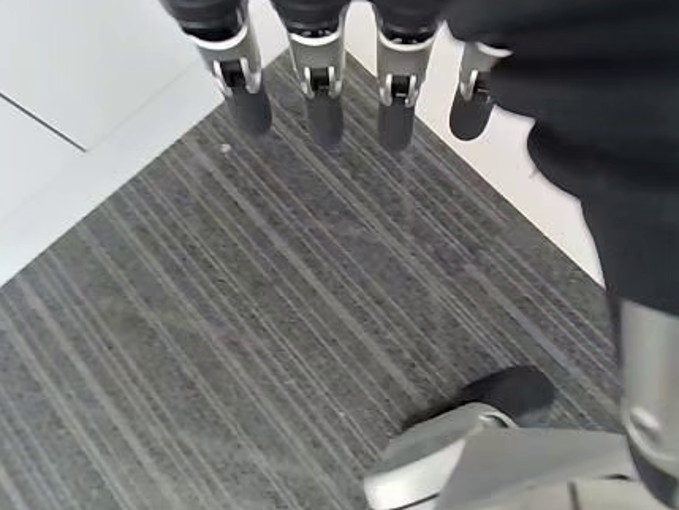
Query: what is distance between point [447, 144] and point [64, 182]
(in cm)
Result: approximately 50.6 centimeters
Query: what is distance between point [391, 22] and point [54, 418]
(in cm)
Result: approximately 74.1 centimeters
Query: what is distance between point [342, 252] and point [54, 143]
(in cm)
Result: approximately 36.8 centimeters
Query: At what distance from the camera does point [342, 252] appear, in cm?
Result: approximately 66.8 centimeters
Query: Determine whether point [54, 418] is positioned farther from the camera than point [391, 22]. Write 1 for yes and 0 for no.
Result: 1
Query: What is the distance between the camera and point [524, 246], in cm?
Result: approximately 61.1 centimeters
